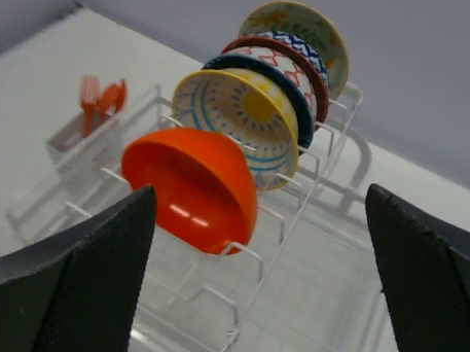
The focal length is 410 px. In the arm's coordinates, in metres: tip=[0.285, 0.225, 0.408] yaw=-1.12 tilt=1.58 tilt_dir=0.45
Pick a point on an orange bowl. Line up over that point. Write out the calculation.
Orange bowl: pixel (209, 157)
Spot straight below the gripper: below the picture
Error right in the picture ≈ -0.017 m
Error up in the picture ≈ 0.076 m
Picture right, in the arm's axes = (cos(yaw), sin(yaw)) = (cos(-1.12), sin(-1.12)) = (0.436, -0.900)
Picture up, in the arm's axes = (-sin(yaw), cos(yaw)) = (0.900, 0.436)
Move = error right × picture right + error up × picture up = -0.017 × (0.436, -0.900) + 0.076 × (0.900, 0.436) = (0.061, 0.048) m
Goal = tip + move = (0.285, 0.225) + (0.061, 0.048) = (0.346, 0.273) m
Distance to move = √(0.061² + 0.048²) = 0.078 m
Lined up to begin with (within 0.02 m)? 0.078 ≥ 0.02, so no
